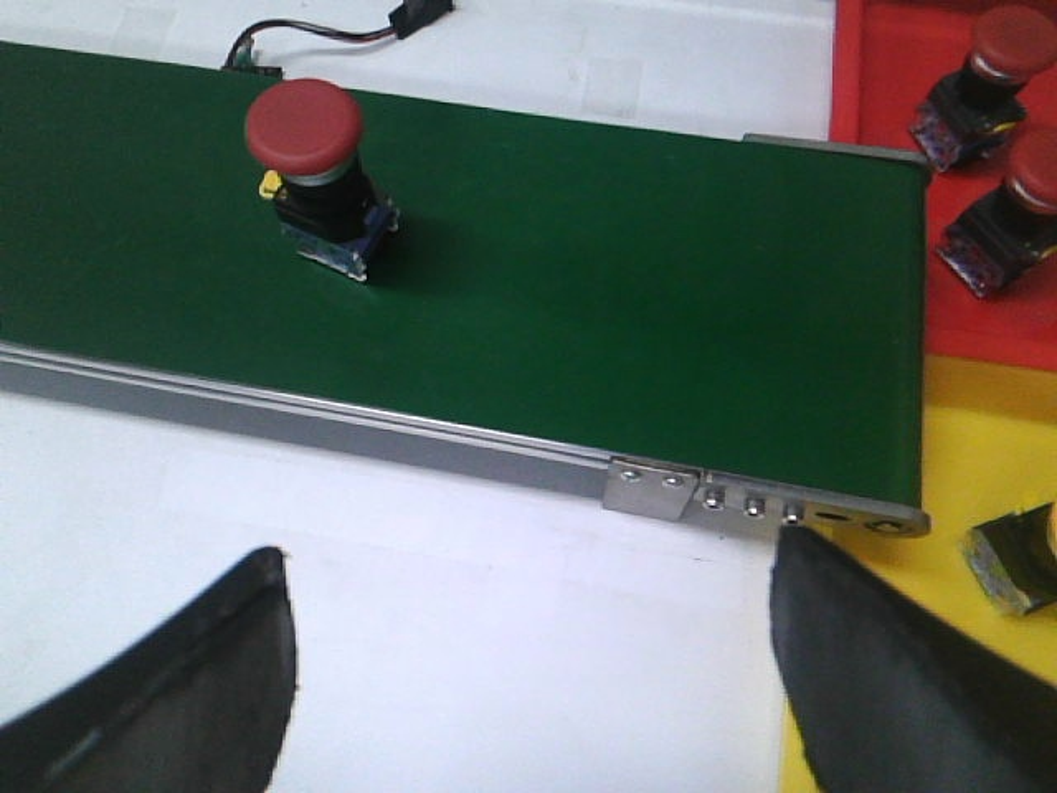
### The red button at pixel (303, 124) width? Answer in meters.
roughly 0.038 m

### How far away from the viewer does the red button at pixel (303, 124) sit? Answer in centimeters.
roughly 27.3 cm

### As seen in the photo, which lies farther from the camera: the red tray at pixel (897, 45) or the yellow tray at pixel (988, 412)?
the red tray

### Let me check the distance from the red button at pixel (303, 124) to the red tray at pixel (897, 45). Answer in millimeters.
roughly 352 mm

